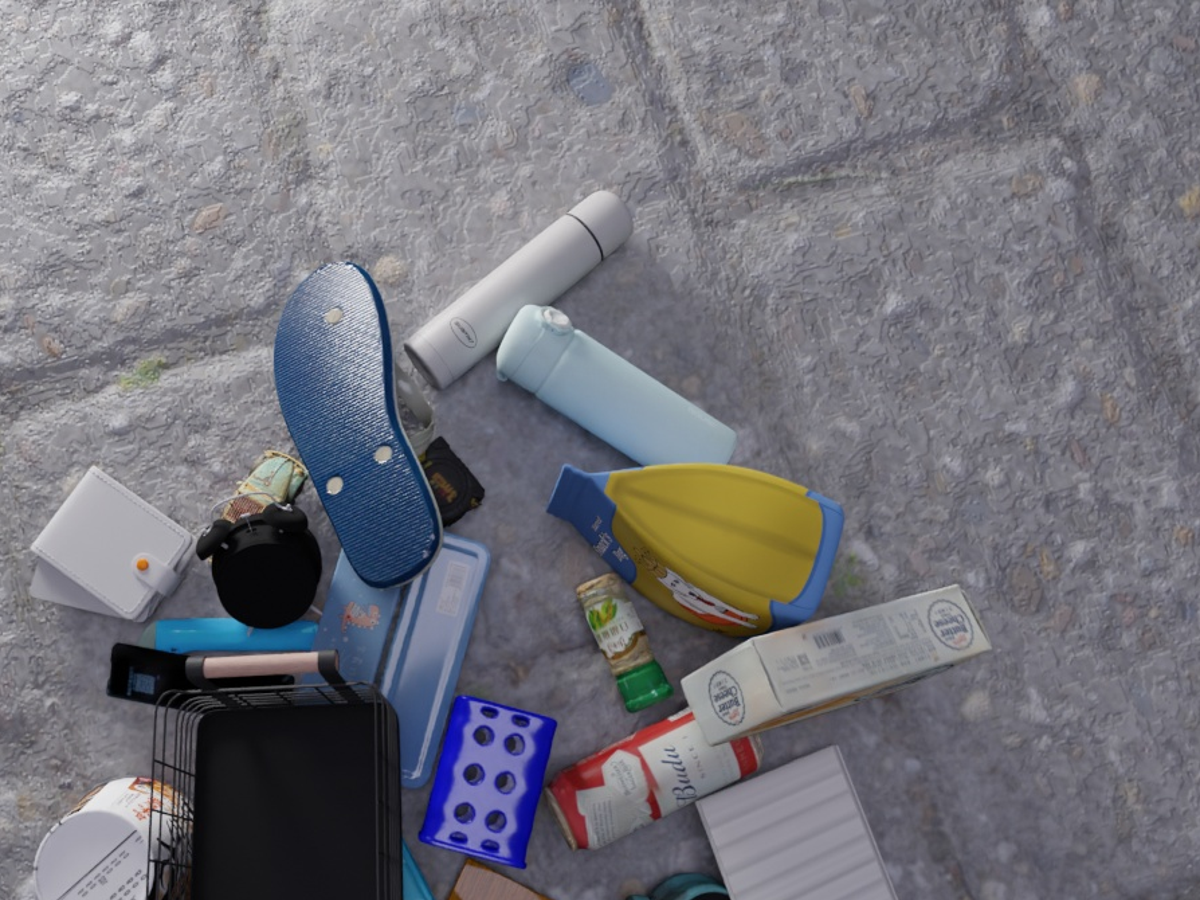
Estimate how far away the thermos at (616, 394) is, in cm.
101.4
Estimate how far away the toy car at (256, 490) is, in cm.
101.7
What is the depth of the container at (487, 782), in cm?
96.2
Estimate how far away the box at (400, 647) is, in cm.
99.3
